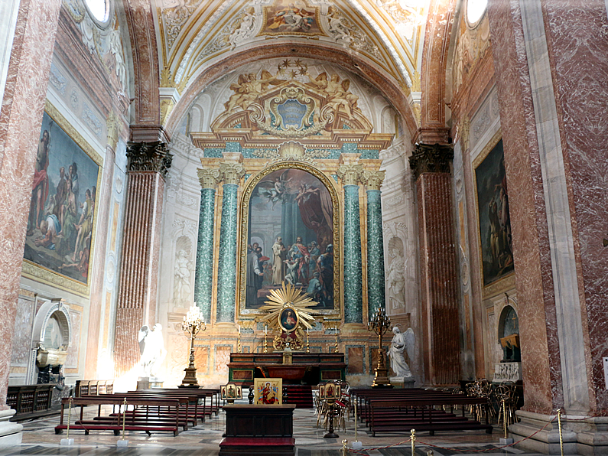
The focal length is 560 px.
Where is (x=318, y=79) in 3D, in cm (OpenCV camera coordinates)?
(50, -507, 1910)

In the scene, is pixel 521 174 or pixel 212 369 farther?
pixel 212 369

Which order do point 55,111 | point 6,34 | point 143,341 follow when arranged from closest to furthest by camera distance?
point 6,34 < point 55,111 < point 143,341

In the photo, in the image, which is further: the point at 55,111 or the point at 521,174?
the point at 55,111

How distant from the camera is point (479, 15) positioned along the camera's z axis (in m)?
13.6

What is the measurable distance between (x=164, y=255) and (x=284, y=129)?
5.70m

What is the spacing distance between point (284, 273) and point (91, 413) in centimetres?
720

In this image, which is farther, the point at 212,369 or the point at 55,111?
the point at 212,369

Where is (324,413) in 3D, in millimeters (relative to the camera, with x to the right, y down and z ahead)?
(343, 3072, 9230)

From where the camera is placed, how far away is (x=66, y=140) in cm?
1241

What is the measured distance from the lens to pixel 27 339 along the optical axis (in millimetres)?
10650

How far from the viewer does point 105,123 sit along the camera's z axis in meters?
14.9

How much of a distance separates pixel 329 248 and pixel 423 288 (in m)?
3.28

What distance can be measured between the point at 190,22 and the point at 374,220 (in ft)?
26.8

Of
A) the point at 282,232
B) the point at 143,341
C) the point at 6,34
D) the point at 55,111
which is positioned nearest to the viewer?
the point at 6,34

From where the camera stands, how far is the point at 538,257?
683 cm

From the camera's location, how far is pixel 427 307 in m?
15.5

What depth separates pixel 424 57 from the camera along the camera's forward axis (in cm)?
1625

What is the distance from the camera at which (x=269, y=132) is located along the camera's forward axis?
61.2ft

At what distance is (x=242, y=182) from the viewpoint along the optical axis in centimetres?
1815

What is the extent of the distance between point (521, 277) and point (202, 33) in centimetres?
1294

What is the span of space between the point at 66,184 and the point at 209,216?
5.89 metres

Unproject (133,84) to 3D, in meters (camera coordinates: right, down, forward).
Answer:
(-5.04, -4.24, 16.57)
